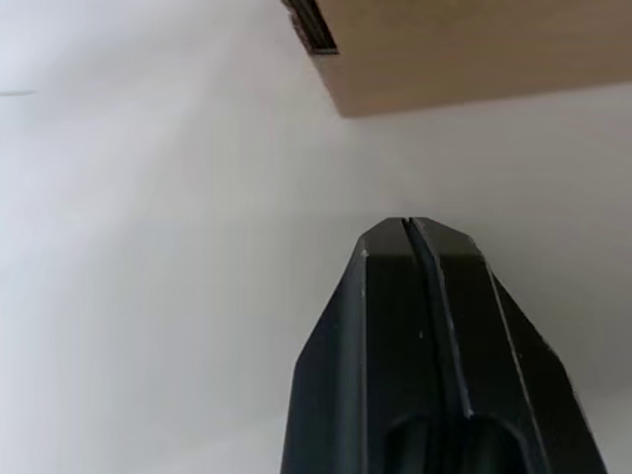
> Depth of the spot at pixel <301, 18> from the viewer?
approximately 76 millimeters
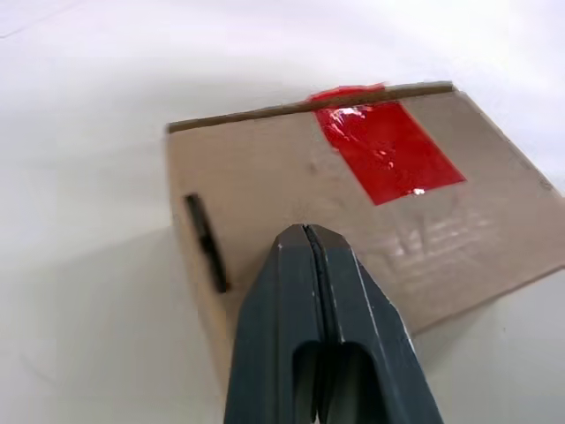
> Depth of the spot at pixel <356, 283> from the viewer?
approximately 66 millimeters
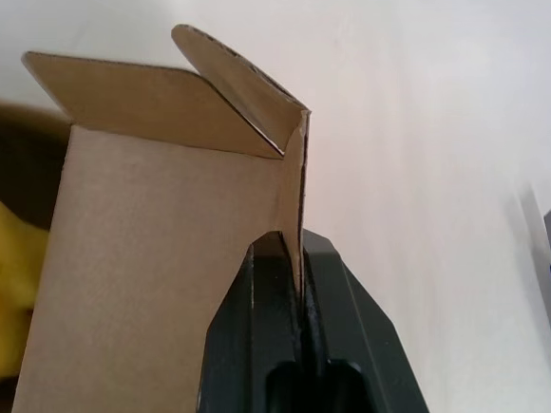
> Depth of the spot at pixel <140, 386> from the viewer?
approximately 103 millimeters
